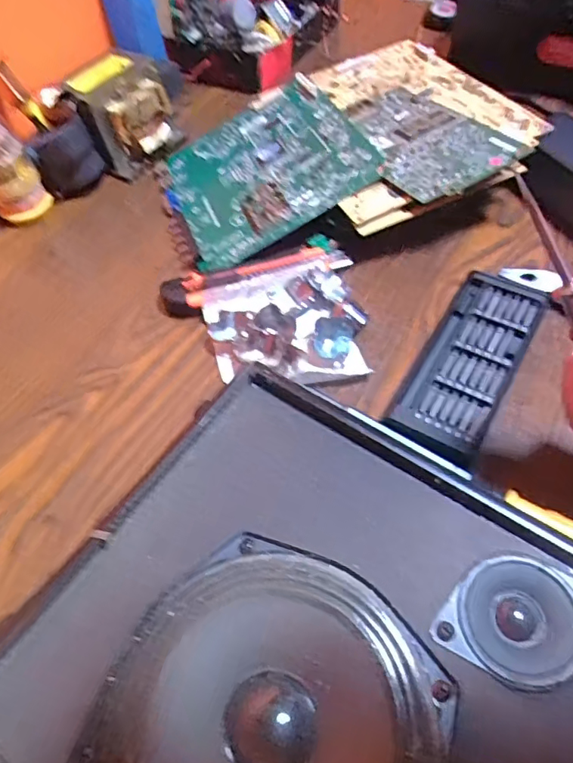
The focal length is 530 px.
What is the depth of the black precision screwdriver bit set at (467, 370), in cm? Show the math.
Edges: (508, 279), (425, 446)
Physical span ≈ 13.5 cm
Span in the image = √((508 − 425)² + (446 − 279)²) = 186 px
Distance = focal length × physical span / span in the image = 530 × 13.5 / 186 = 38.5 cm
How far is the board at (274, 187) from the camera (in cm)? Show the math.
Edges: (196, 266), (380, 153)
Physical span ≈ 20.7 cm
Span in the image = √((380 − 196)² + (266 − 153)²) = 216 px
Distance = focal length × physical span / span in the image = 530 × 20.7 / 216 = 50.8 cm
